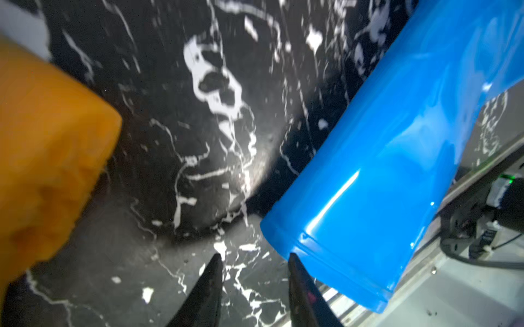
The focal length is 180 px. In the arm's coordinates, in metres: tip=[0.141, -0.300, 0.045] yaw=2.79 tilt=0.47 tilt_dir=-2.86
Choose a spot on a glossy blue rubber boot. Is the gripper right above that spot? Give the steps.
Glossy blue rubber boot: pixel (352, 216)
Spot straight below the gripper: (238, 230)
Error right in the picture ≈ 0.060 m
Error up in the picture ≈ 0.014 m
Picture right, in the arm's axes = (cos(yaw), sin(yaw)) = (cos(2.79), sin(2.79)) = (-0.939, 0.344)
Picture up, in the arm's axes = (-sin(yaw), cos(yaw)) = (-0.344, -0.939)
Move = error right × picture right + error up × picture up = 0.060 × (-0.939, 0.344) + 0.014 × (-0.344, -0.939) = (-0.061, 0.007) m
New position = tip + move = (0.141, -0.300) + (-0.061, 0.007) = (0.080, -0.293) m
Distance to move = √((-0.061)² + 0.007²) = 0.061 m
Lined up (within 0.02 m)? 0.061 ≥ 0.02, so no
